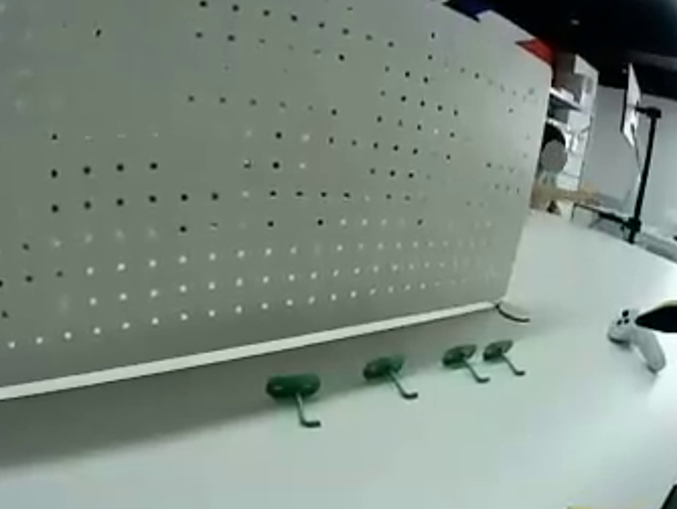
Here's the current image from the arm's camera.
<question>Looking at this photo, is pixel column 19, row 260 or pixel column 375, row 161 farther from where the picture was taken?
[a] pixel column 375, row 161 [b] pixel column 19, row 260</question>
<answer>[a] pixel column 375, row 161</answer>
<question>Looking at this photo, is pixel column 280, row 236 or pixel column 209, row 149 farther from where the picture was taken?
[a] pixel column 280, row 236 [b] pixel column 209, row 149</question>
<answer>[a] pixel column 280, row 236</answer>
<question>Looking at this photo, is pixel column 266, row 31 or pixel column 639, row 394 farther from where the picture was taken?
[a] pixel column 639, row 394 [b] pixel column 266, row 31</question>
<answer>[a] pixel column 639, row 394</answer>
